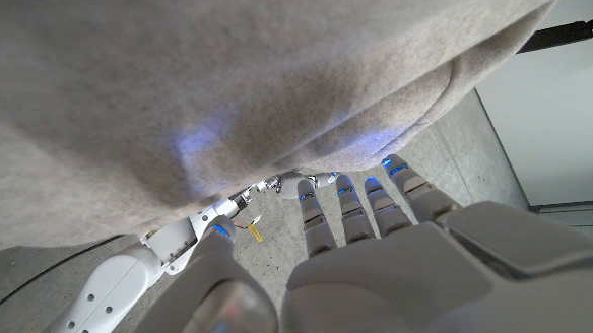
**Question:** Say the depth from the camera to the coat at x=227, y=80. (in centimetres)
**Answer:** ~8.5 centimetres

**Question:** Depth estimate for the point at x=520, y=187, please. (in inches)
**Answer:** ~73.4 inches

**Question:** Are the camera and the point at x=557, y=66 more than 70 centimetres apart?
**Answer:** Yes

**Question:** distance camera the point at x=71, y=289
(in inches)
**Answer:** ~23.1 inches

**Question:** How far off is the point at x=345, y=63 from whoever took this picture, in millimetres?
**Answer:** ~106 millimetres

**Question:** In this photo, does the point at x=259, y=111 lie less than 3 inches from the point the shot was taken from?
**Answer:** No

